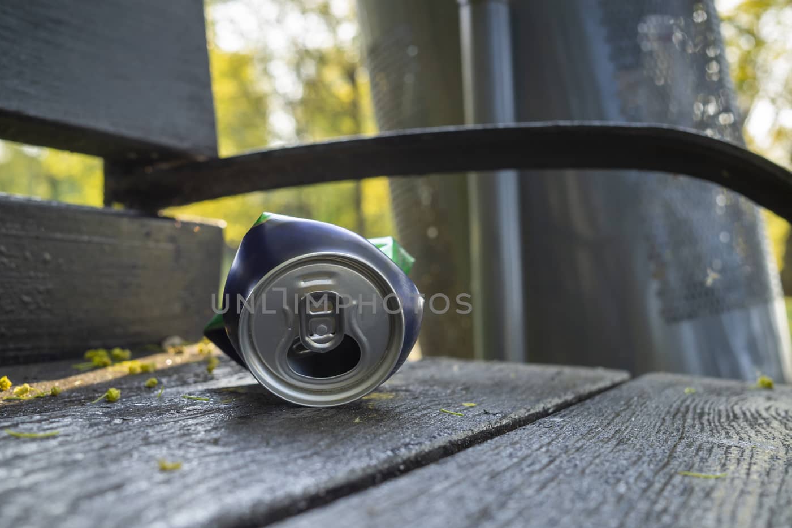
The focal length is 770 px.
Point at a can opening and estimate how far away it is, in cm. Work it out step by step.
Pixel: (324, 359)
Opposite edges: (288, 363), (360, 355)
Span in pixels = √((360 - 288)² + (363 - 355)²) = 72 px
Physical span ≈ 2.6 cm
Distance = focal length × physical span / span in pixels = 770 × 2.6 / 72 = 27.8 cm
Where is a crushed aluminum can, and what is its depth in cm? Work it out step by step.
Pixel: (317, 309)
Opposite edges: (225, 291), (419, 329)
Span in pixels = √((419 - 225)² + (329 - 291)²) = 198 px
Physical span ≈ 6.6 cm
Distance = focal length × physical span / span in pixels = 770 × 6.6 / 198 = 25.7 cm
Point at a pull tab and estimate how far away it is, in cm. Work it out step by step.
Pixel: (321, 321)
Opposite edges: (320, 353), (321, 291)
Span in pixels = √((321 - 320)² + (353 - 291)²) = 62 px
Physical span ≈ 2.0 cm
Distance = focal length × physical span / span in pixels = 770 × 2.0 / 62 = 24.8 cm
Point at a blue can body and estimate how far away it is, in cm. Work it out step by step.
Pixel: (301, 243)
Opposite edges: (230, 272), (407, 276)
Span in pixels = √((407 - 230)² + (276 - 272)²) = 177 px
Physical span ≈ 5.9 cm
Distance = focal length × physical span / span in pixels = 770 × 5.9 / 177 = 25.7 cm
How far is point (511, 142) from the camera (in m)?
0.36
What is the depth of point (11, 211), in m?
0.37
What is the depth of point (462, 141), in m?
0.36
